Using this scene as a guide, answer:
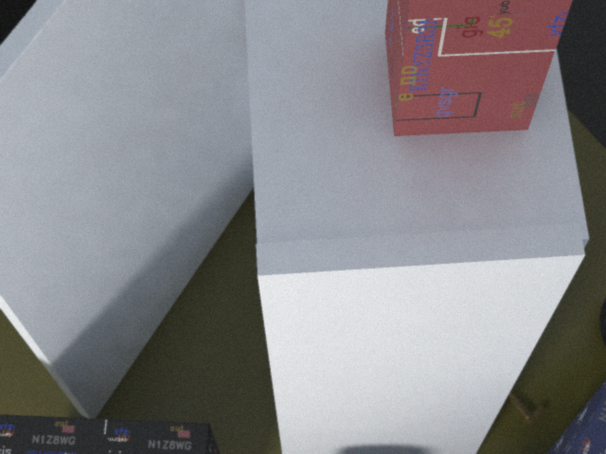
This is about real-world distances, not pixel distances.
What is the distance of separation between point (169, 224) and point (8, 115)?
13.47 inches

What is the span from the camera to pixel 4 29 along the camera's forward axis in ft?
3.93

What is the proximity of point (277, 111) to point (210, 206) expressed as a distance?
45.2 centimetres

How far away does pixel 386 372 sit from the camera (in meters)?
0.75

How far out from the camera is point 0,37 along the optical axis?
1203 millimetres

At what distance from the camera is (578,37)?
2048mm

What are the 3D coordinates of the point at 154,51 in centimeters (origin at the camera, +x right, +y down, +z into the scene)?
(-9.8, -11.7, 78.5)

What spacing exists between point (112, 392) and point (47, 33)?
0.50m

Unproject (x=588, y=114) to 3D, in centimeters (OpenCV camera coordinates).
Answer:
(48.0, -18.9, 198.8)

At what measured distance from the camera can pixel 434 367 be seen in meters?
0.75

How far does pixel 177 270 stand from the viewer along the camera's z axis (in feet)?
3.50

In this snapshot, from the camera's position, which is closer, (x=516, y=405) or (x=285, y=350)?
(x=285, y=350)

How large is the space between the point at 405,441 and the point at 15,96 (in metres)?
0.44

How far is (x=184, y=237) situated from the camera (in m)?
1.04

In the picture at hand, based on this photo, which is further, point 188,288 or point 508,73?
point 188,288

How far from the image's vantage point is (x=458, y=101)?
1.897 feet

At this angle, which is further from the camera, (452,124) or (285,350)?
(285,350)

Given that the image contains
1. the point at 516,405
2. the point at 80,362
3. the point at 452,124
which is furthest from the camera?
the point at 516,405

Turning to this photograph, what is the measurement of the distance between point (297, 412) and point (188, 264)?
293 mm

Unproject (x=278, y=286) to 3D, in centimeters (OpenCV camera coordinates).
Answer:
(-1.2, 3.0, 59.5)

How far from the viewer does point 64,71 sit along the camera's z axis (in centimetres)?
68.5

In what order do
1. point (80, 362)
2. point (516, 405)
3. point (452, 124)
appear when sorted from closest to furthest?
point (452, 124) < point (80, 362) < point (516, 405)

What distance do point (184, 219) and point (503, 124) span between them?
1.511 feet
